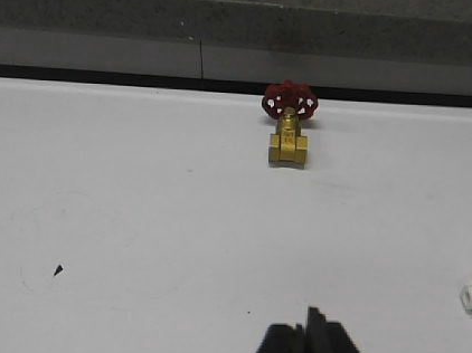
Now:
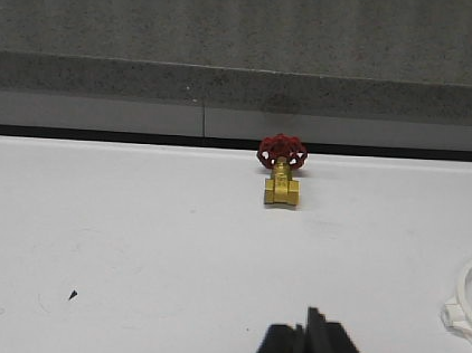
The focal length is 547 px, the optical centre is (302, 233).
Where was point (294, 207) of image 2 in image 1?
[302, 166]
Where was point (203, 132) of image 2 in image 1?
[200, 73]
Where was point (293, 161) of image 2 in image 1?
[302, 111]
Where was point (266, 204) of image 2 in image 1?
[271, 163]
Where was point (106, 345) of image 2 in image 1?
[95, 331]
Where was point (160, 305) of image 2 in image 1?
[153, 284]
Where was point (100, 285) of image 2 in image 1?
[87, 259]
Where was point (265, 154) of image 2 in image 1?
[271, 103]
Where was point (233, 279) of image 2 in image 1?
[233, 253]
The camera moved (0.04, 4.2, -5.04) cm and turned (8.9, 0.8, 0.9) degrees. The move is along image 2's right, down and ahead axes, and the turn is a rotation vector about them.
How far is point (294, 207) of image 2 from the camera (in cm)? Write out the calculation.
Match in image 1: (302, 166)
Lens distortion: small
Corrected for the turn = (302, 166) rotated by (-8.9, -0.8, -0.9) degrees = (294, 251)
Shift in y = 251 − 207 = 44 px
Pixels from centre = 251 − 233 = 18 px
Depth = (focal length × move down − pixels from centre × move ahead) / shift = (547 × 4.2 − 18 × (-5.04)) / 44 = (2297.4 − (-90.72)) / 44 = 2388.12 / 44 = 54.3 cm
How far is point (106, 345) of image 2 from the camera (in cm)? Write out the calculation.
Match in image 1: (95, 331)
Lens distortion: small
Corrected for the turn = (95, 331) rotated by (-8.9, -0.8, -0.9) degrees = (80, 426)
Shift in y = 426 − 345 = 81 px
Pixels from centre = 426 − 233 = 193 px
Depth = (focal length × move down − pixels from centre × move ahead) / shift = (547 × 4.2 − 193 × (-5.04)) / 81 = (2297.4 − (-972.72)) / 81 = 3270.12 / 81 = 40.4 cm
